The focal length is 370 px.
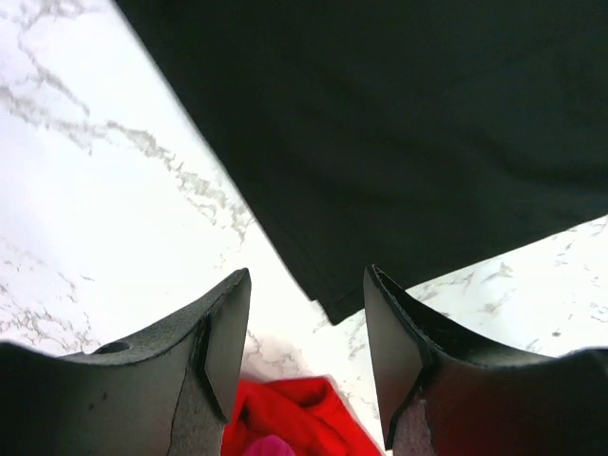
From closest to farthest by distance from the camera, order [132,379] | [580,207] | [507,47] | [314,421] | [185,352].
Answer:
[132,379]
[185,352]
[507,47]
[580,207]
[314,421]

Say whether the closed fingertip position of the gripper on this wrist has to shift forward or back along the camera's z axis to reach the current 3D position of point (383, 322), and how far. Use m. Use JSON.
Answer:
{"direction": "back", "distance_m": 0.039}

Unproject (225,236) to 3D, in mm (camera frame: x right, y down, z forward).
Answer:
(-47, 4, 211)

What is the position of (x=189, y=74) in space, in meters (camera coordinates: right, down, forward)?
(-0.055, -0.071, 0.170)

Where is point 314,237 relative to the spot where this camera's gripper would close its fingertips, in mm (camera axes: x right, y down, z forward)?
(5, -14, 62)

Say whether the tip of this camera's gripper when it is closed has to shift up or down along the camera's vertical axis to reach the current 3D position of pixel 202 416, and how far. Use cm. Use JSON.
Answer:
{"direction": "down", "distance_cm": 2.4}

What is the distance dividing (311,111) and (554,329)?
0.704 feet

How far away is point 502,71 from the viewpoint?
16.9cm

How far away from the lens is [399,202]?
20.1 cm

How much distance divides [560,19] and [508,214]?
0.307 ft

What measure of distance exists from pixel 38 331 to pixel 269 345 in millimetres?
153

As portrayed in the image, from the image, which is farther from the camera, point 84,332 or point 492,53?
point 84,332

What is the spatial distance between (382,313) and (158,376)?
0.230 ft

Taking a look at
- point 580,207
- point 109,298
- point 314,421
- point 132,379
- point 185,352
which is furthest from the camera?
point 314,421

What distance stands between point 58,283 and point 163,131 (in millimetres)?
123

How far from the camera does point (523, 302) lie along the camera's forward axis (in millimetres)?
234

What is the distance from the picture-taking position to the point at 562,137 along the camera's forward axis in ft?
0.602

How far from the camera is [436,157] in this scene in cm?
18.9

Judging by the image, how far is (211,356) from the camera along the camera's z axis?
0.296 feet

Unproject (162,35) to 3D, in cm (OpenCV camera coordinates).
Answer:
(-6.4, -8.5, 16.2)

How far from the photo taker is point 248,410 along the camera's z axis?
234 millimetres

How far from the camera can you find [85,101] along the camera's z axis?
175 mm

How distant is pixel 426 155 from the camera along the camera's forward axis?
0.188 m

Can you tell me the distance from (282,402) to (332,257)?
0.367ft

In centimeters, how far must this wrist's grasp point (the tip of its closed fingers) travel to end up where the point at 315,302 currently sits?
8.9

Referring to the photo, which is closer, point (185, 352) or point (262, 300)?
point (185, 352)

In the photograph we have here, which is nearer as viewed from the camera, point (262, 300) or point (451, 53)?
point (451, 53)
